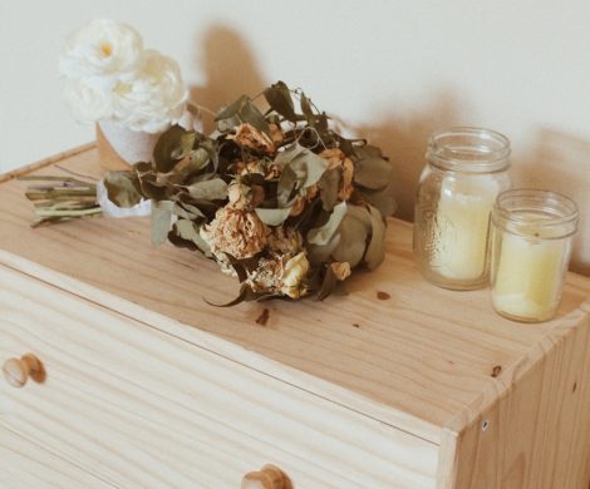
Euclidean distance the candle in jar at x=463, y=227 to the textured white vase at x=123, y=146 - 38 centimetres
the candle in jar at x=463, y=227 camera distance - 120 centimetres
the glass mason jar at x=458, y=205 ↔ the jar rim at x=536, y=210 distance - 6 centimetres
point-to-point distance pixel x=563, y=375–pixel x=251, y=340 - 26 centimetres
